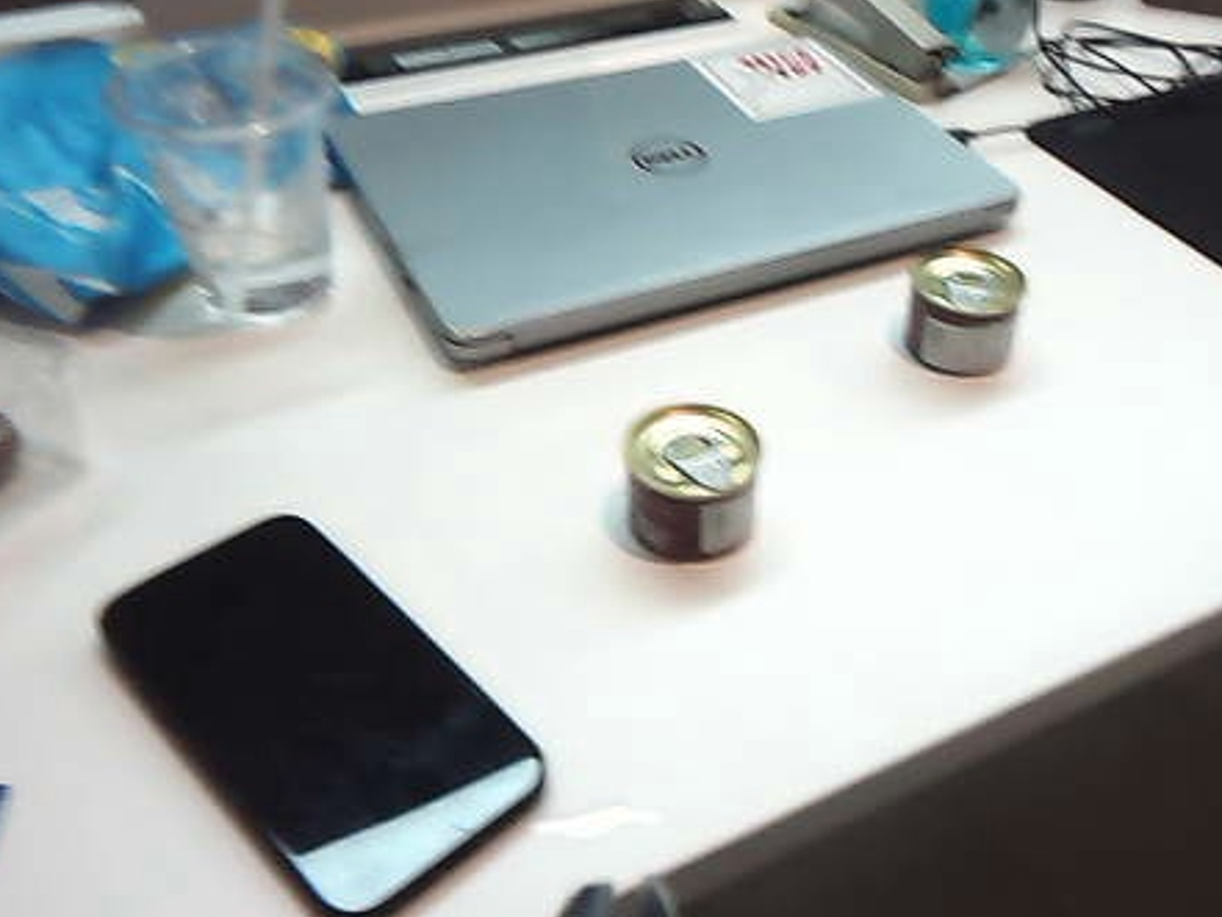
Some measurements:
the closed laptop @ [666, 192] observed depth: 0.66 meters
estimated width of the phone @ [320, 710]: 0.08 meters
